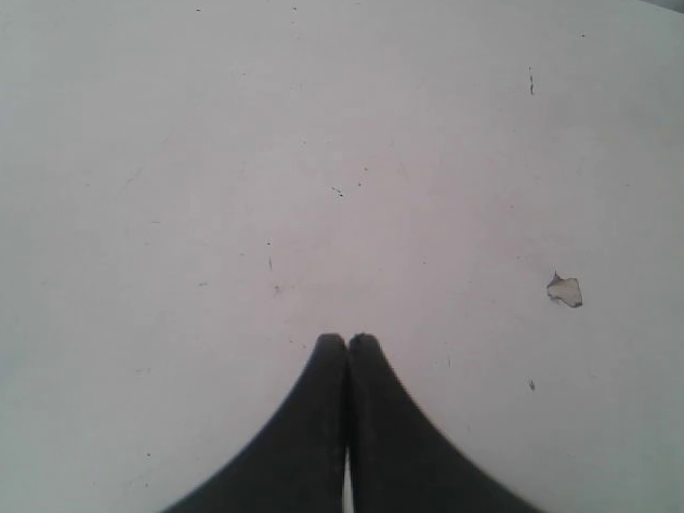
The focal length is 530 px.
Question: Tell me the distance from the viewpoint to pixel (662, 429).
Answer: Approximately 265 mm.

Question: What's the depth to pixel (621, 51)?
Answer: Approximately 519 mm.

Question: How far off is pixel (152, 34) from whoever took this picture?
Answer: Approximately 383 mm.

Question: Please estimate how far pixel (621, 51) lies from pixel (103, 12).
Answer: Approximately 469 mm.

